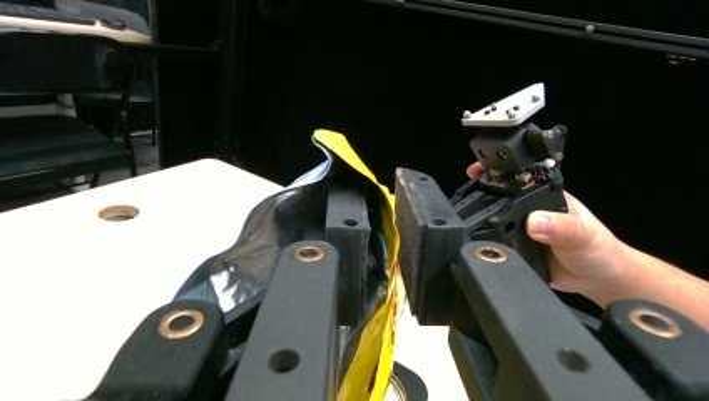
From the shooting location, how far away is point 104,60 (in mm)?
1132

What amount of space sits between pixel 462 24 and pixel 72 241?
1010mm

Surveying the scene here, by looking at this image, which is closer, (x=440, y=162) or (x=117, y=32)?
(x=440, y=162)

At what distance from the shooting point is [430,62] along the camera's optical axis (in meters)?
1.07

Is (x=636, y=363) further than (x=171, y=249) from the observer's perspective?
No

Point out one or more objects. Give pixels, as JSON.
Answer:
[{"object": "dark inner foil", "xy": [276, 226]}]

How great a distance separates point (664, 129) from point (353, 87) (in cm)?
85.1

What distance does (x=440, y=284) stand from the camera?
86mm

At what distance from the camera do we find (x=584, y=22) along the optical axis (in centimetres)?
87.9

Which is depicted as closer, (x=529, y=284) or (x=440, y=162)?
(x=529, y=284)

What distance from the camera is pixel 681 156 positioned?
0.87 m

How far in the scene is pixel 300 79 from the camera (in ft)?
4.29

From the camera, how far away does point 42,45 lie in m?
0.98

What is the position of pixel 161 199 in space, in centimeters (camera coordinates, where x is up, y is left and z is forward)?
(0.2, 29.8, 55.9)

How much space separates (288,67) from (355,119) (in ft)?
1.07

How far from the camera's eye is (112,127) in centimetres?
135.0

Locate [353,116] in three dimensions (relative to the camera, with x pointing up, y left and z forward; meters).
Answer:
(0.291, 0.002, 1.242)

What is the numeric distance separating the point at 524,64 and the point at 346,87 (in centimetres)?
54.5
